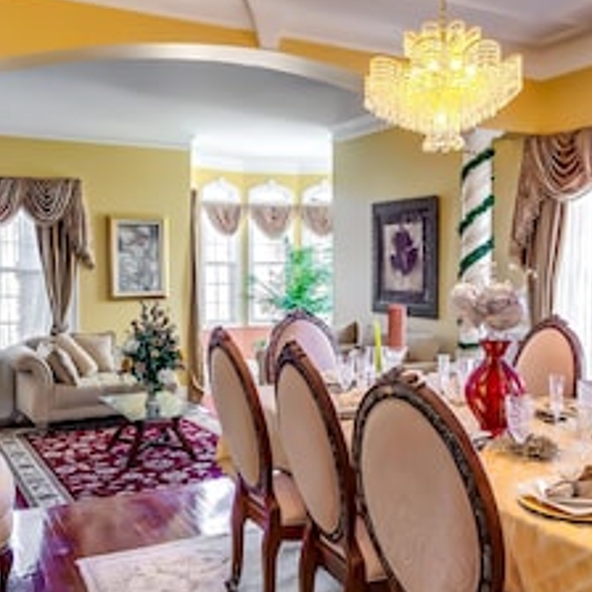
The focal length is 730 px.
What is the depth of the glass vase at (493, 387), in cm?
247.1
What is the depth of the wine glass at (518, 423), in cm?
225.6
